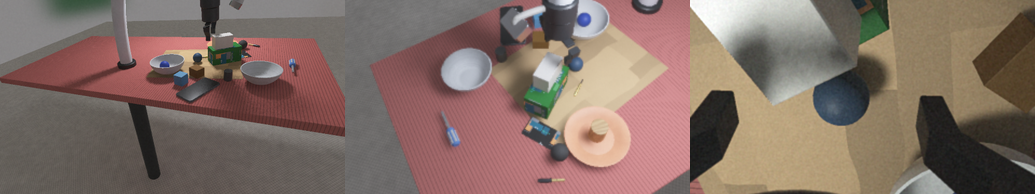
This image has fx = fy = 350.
the block at [1025, 64] left or right of hand	right
TCP to the ball at [842, 98] along tool axis (meters)	0.08
